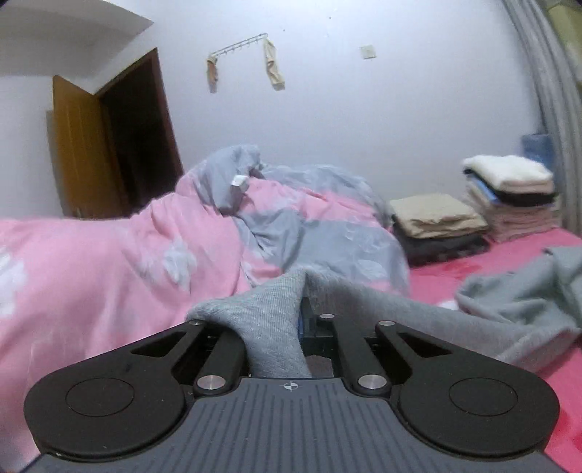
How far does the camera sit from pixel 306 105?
1489 millimetres

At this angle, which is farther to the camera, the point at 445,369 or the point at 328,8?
the point at 328,8

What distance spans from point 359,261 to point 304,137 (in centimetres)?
128.3

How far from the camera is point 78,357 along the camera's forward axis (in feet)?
0.580

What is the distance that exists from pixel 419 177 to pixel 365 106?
523mm

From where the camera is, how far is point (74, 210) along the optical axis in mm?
1402

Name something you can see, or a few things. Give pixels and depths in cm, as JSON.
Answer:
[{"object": "grey garment", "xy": [527, 291], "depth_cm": 31.1}]

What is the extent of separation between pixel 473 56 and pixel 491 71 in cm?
14.2

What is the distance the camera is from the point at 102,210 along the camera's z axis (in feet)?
5.549

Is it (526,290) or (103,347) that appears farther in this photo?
(526,290)

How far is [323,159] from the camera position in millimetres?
1573

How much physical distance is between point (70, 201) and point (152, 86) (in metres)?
1.050

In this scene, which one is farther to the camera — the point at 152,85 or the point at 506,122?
the point at 152,85

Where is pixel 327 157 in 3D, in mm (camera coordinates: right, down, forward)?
(199, -502, 1565)

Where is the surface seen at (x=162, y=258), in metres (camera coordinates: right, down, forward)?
(-0.197, 0.023, 0.381)

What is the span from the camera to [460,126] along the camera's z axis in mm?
1309

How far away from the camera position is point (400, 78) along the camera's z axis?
4.297 ft

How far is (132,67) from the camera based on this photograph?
1.611m
